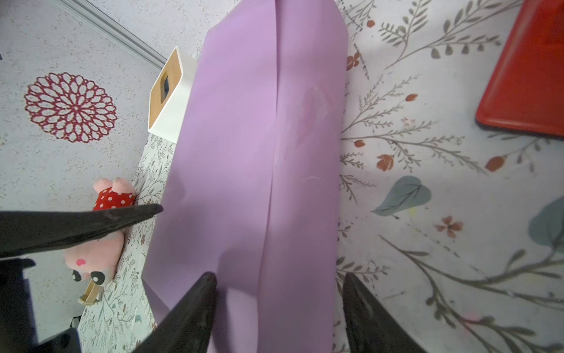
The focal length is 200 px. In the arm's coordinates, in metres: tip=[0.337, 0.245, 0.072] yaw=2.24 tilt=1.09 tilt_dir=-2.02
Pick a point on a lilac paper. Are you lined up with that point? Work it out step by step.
Lilac paper: at (249, 216)
Where the gripper would land if lowered vertically: (281, 285)
Error right in the picture ≈ 0.000 m
Error up in the picture ≈ 0.027 m
Picture right, in the arm's axes = (cos(yaw), sin(yaw)) = (cos(2.24), sin(2.24)) = (-0.620, 0.784)
Picture up, in the arm's axes = (-sin(yaw), cos(yaw)) = (-0.784, -0.620)
Move = error right × picture right + error up × picture up = 0.000 × (-0.620, 0.784) + 0.027 × (-0.784, -0.620) = (-0.021, -0.017) m
New position = tip + move = (0.337, 0.245) + (-0.021, -0.017) = (0.316, 0.228) m
Length of the move = √((-0.021)² + (-0.017)²) = 0.027 m
Lined up (within 0.02 m)? 0.027 ≥ 0.02, so no
